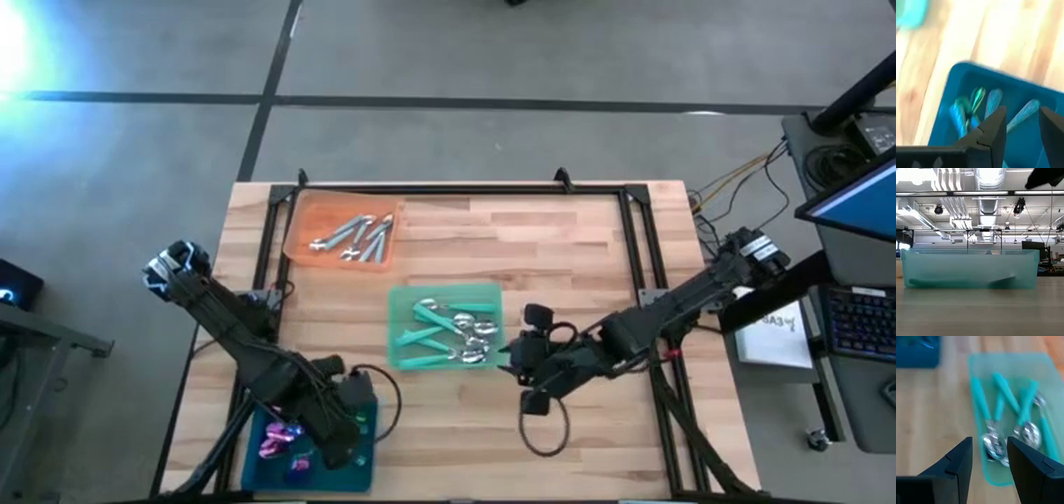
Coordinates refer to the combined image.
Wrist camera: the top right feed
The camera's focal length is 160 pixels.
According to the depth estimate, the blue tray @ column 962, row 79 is 25 centimetres from the camera.
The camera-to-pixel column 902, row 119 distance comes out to 25 centimetres.
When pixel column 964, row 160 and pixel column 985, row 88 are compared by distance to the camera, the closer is pixel column 964, row 160.
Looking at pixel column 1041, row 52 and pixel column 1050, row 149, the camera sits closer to pixel column 1050, row 149.
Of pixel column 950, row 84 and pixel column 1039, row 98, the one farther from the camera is pixel column 1039, row 98.
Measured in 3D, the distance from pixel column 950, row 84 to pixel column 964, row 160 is 17 centimetres.
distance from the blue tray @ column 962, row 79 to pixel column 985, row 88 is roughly 4 centimetres
